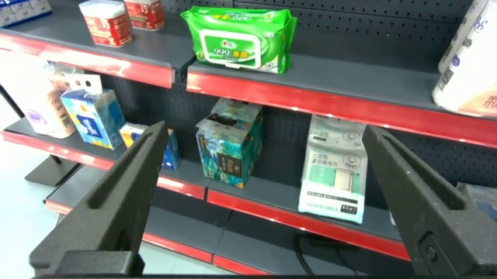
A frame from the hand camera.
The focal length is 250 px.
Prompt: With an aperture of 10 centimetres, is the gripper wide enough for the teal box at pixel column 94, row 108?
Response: No.

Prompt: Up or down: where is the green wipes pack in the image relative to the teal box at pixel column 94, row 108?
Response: Up.

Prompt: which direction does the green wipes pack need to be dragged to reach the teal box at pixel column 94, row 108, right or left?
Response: Left.

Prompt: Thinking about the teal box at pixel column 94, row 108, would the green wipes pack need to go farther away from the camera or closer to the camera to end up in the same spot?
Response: Farther.

